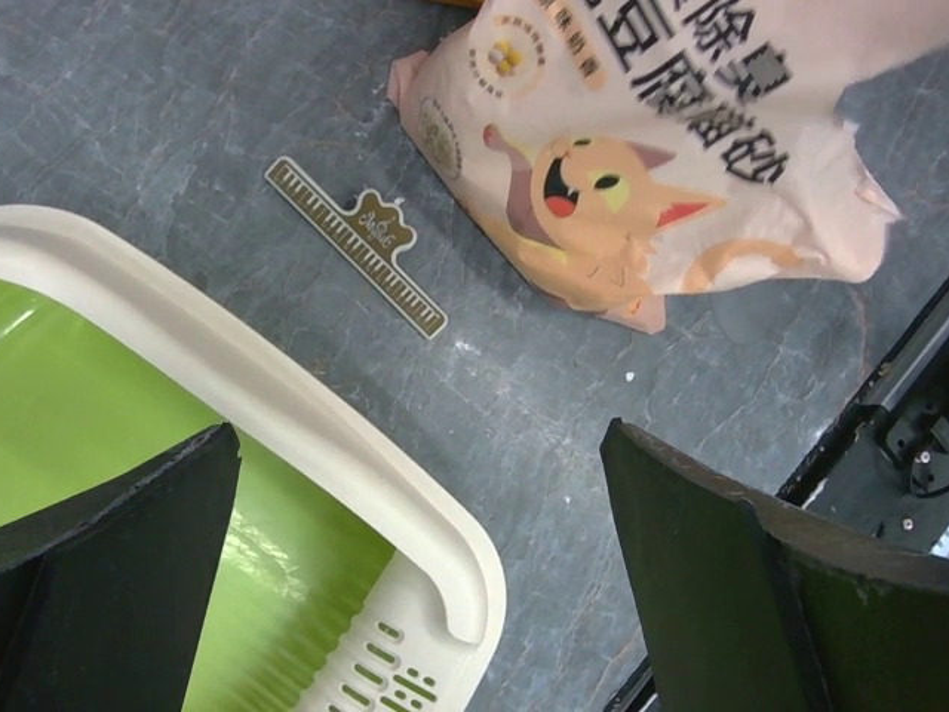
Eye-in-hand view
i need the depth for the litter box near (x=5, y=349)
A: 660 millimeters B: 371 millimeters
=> B
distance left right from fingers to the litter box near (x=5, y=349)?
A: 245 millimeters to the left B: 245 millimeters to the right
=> A
